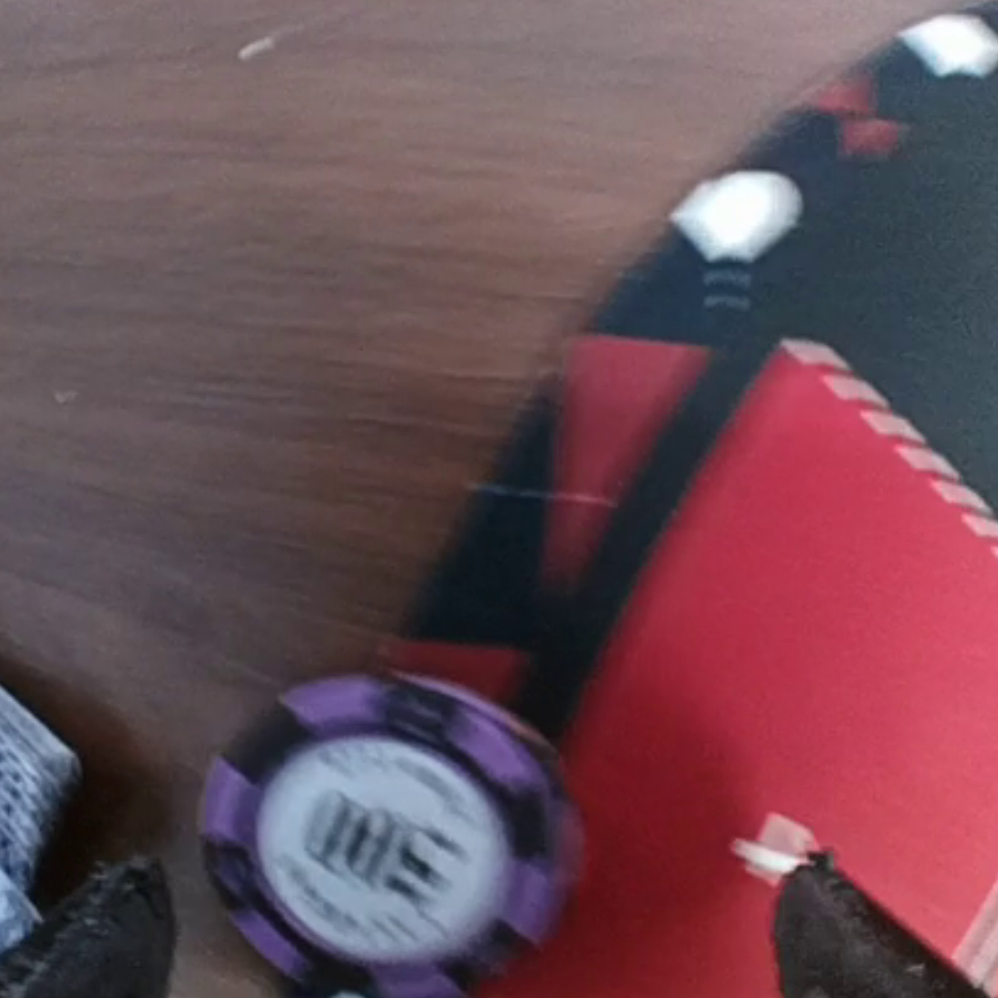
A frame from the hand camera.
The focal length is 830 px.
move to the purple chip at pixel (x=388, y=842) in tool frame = 9mm to the left, 15mm up, 1mm back
